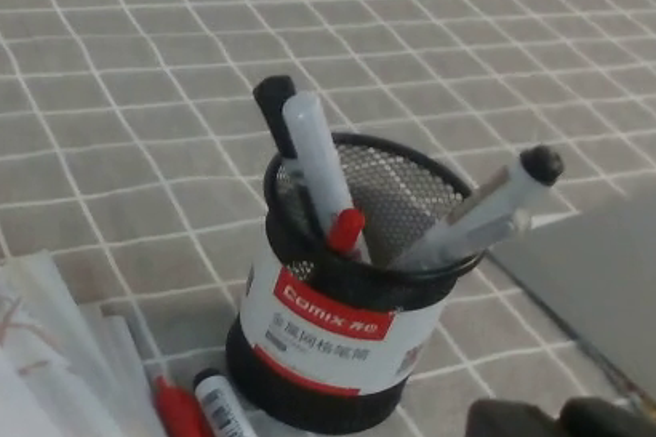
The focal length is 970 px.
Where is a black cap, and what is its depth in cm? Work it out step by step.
Position in the image: (540, 159)
Endpoints: (529, 149), (558, 178)
Apparent span = √((558 - 529)² + (178 - 149)²) = 41 px
Physical span ≈ 1.4 cm
Distance from the camera = focal length · physical span / apparent span = 970 · 1.4 / 41 = 33.1 cm
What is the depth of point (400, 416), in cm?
44.3
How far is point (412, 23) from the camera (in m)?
0.745
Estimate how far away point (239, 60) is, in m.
0.678
